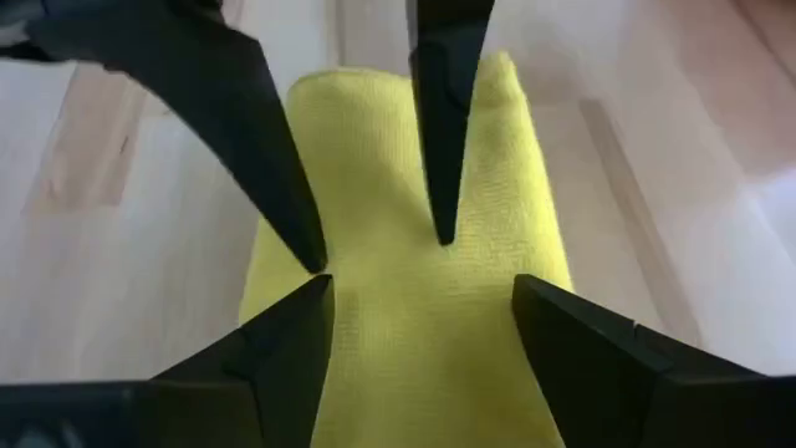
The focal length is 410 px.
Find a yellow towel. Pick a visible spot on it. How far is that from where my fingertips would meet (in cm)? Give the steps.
Where the fingertips would meet: at (435, 293), depth ≈ 10.9 cm
Yellow towel: at (432, 386), depth ≈ 11.0 cm
Forward = object depth − fingertip depth = 11.0 − 10.9 = 0.1 cm
Right of the fingertips ≈ -0.1 cm
Down from the fingertips ≈ 2.5 cm
Distance = √(forward² + right² + down²) = √(0.1² + (-0.1)² + 2.5²) = 2.5 cm
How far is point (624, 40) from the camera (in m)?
0.210
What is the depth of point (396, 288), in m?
0.120
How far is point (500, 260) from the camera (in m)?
0.121
